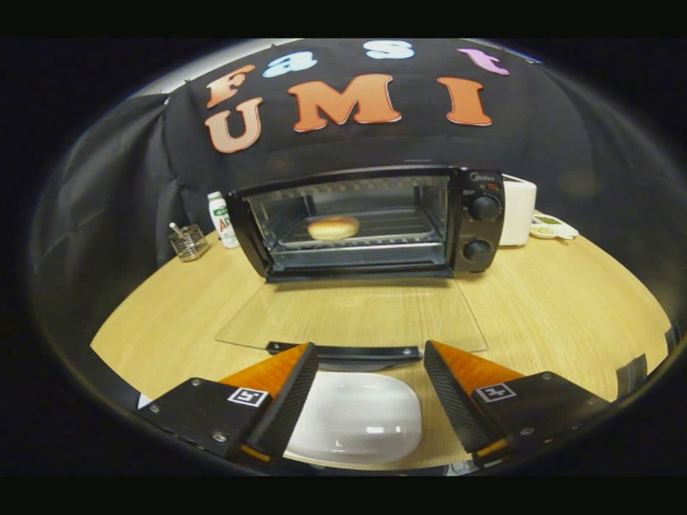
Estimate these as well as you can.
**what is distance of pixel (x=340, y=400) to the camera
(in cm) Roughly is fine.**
Its depth is about 16 cm.

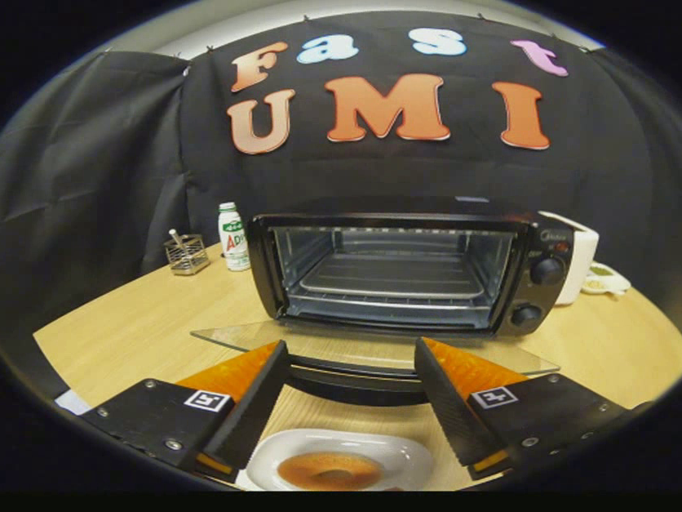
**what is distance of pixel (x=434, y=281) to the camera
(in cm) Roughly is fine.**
Its depth is about 35 cm.

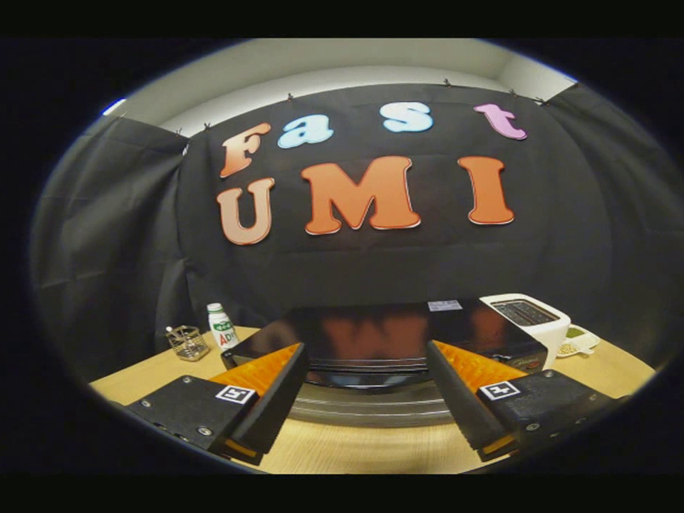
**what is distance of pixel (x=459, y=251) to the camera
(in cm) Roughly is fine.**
Its depth is about 68 cm.

